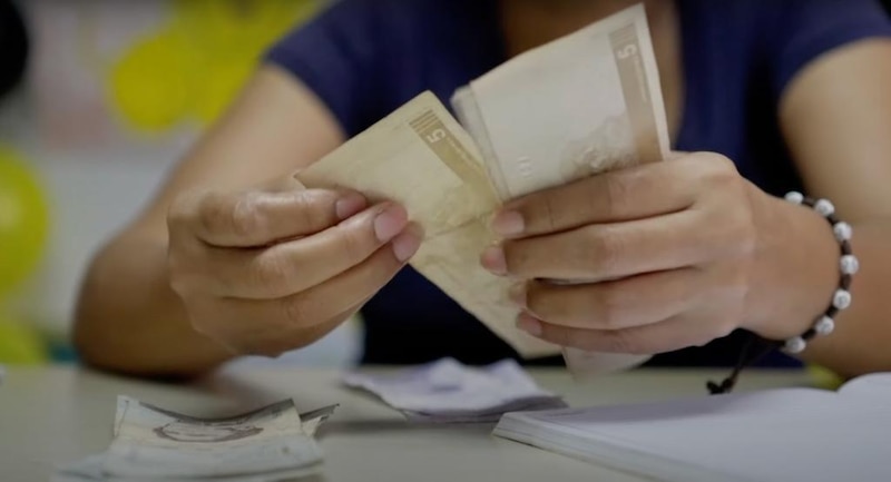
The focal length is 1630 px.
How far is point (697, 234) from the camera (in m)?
0.503
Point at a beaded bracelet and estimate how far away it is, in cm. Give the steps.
Location: (830, 312)
Opposite edges: (727, 392), (848, 225)
Span in pixels = sqrt((848 - 727)^2 + (392 - 225)^2) = 206 px
Real span: about 7.2 cm
Depth = focal length * real span / span in pixels = 1630 * 7.2 / 206 = 57.0 cm
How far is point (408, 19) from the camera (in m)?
0.765
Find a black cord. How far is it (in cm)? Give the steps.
Location: (743, 363)
Opposite edges: (712, 394), (769, 341)
Span in pixels = sqrt((769 - 712)^2 + (394 - 341)^2) = 78 px
Real span: about 2.8 cm
Depth = focal length * real span / span in pixels = 1630 * 2.8 / 78 = 58.5 cm
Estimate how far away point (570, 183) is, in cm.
50.9
